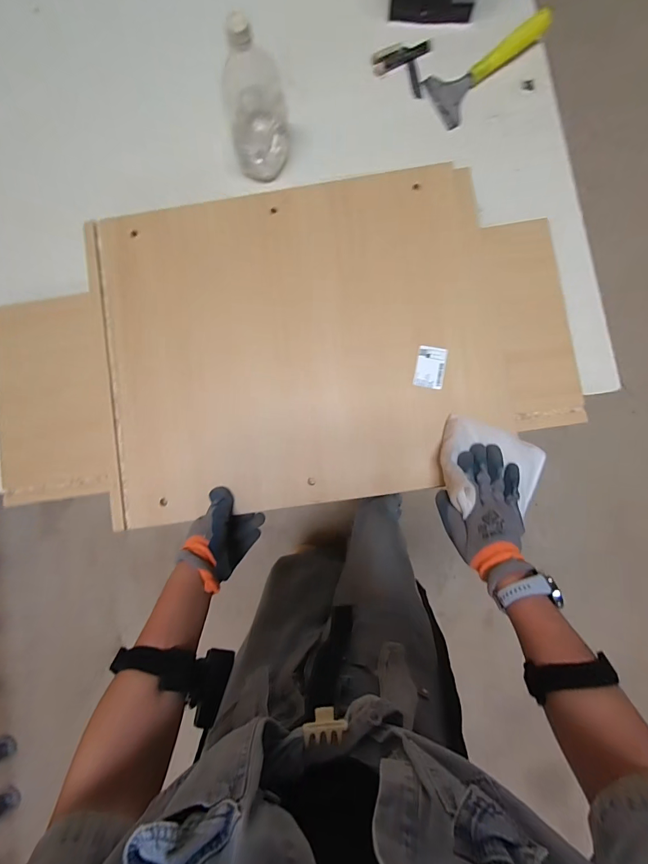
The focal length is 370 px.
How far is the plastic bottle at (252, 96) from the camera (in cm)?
52.5
